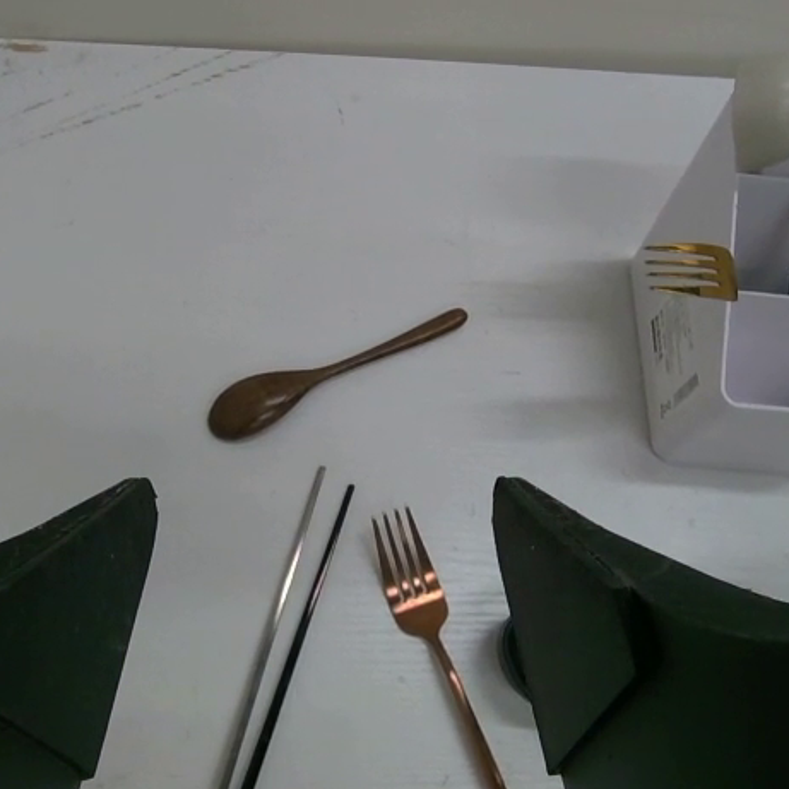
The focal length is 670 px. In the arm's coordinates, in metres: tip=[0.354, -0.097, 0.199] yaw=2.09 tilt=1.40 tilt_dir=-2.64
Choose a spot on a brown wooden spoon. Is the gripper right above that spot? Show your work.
Brown wooden spoon: pixel (255, 403)
Going straight down, the gripper lands at: (312, 651)
Gap right in the image ≈ -0.032 m
Gap up in the image ≈ 0.125 m
Image right, in the arm's axes = (cos(yaw), sin(yaw)) = (cos(2.09), sin(2.09)) = (-0.496, 0.868)
Image up, in the arm's axes = (-sin(yaw), cos(yaw)) = (-0.868, -0.496)
Move = gap right × image right + gap up × image up = -0.032 × (-0.496, 0.868) + 0.125 × (-0.868, -0.496) = (-0.093, -0.090) m
Target = tip + move = (0.354, -0.097) + (-0.093, -0.090) = (0.261, -0.187) m
Length of the move = √((-0.093)² + (-0.090)²) = 0.129 m
Lined up (within 0.02 m)? 0.129 ≥ 0.02, so no
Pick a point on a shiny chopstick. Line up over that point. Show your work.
Shiny chopstick: pixel (312, 500)
Going straight down, the gripper lands at: (312, 651)
Gap right in the image ≈ -0.001 m
Gap up in the image ≈ 0.074 m
Image right, in the arm's axes = (cos(yaw), sin(yaw)) = (cos(2.09), sin(2.09)) = (-0.496, 0.868)
Image up, in the arm's axes = (-sin(yaw), cos(yaw)) = (-0.868, -0.496)
Move = gap right × image right + gap up × image up = -0.001 × (-0.496, 0.868) + 0.074 × (-0.868, -0.496) = (-0.064, -0.038) m
Target = tip + move = (0.354, -0.097) + (-0.064, -0.038) = (0.290, -0.135) m
Length of the move = √((-0.064)² + (-0.038)²) = 0.074 m
Already lined up (within 0.02 m)? 0.074 ≥ 0.02, so no
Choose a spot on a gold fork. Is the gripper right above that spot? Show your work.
Gold fork: pixel (711, 281)
Going straight down, the gripper lands at: (312, 651)
Gap right in the image ≈ 0.165 m
Gap up in the image ≈ 0.127 m
Image right, in the arm's axes = (cos(yaw), sin(yaw)) = (cos(2.09), sin(2.09)) = (-0.496, 0.868)
Image up, in the arm's axes = (-sin(yaw), cos(yaw)) = (-0.868, -0.496)
Move = gap right × image right + gap up × image up = 0.165 × (-0.496, 0.868) + 0.127 × (-0.868, -0.496) = (-0.192, 0.080) m
Target = tip + move = (0.354, -0.097) + (-0.192, 0.080) = (0.162, -0.017) m
Length of the move = √((-0.192)² + 0.080²) = 0.208 m
Lined up (within 0.02 m)? 0.208 ≥ 0.02, so no
